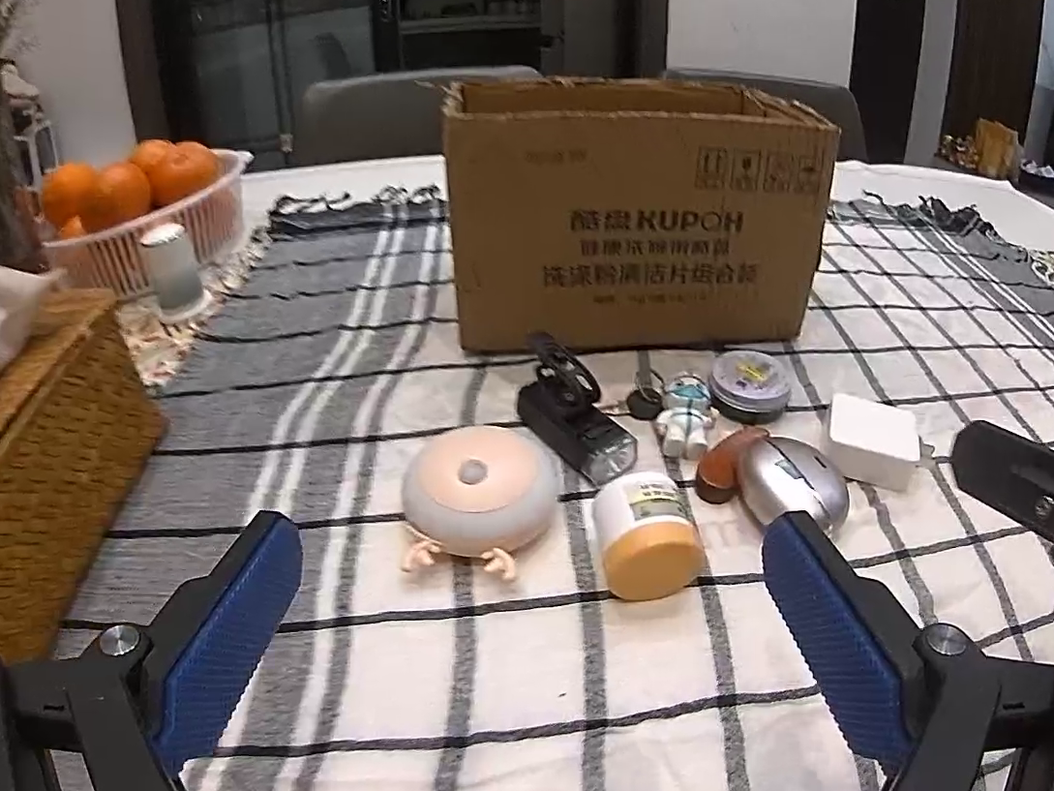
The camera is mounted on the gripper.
How far from the round tin at (749, 381) is the white charger at (873, 440)?
[A] 79 mm
[B] 40 mm
A
Find the distance between the small white cup at (171, 270) and the black clip light at (573, 420).
[A] 164 mm
[B] 689 mm
[C] 1411 mm
[D] 336 mm
D
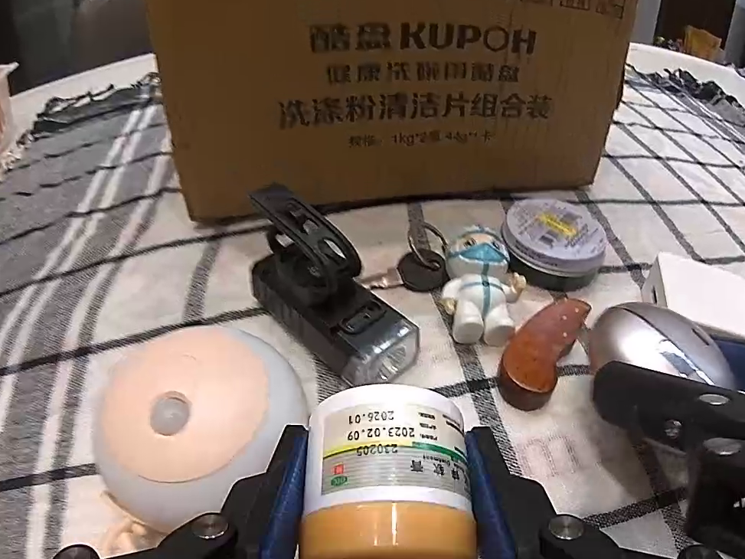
How far from the cardboard box at (393, 84) is the round tin at (553, 245)?
[A] 100 mm
[B] 214 mm
A
Find the distance between the round peach night light at (197, 421) and the doll keychain at (481, 291).
[A] 110 mm
[B] 58 mm
A
